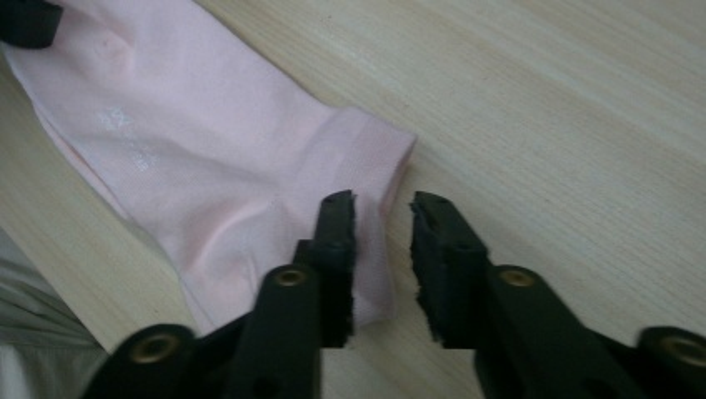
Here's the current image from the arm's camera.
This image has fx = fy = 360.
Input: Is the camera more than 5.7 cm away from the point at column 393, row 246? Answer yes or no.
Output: Yes
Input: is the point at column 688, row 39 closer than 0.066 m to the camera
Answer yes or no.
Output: No
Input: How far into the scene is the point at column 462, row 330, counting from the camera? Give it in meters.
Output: Roughly 0.075 m.
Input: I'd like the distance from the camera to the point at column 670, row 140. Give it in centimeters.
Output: Around 12.6 cm.
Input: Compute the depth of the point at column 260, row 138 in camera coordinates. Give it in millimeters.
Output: I'd say 129 mm.
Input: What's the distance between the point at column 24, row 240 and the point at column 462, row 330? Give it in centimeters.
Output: ~18.6 cm
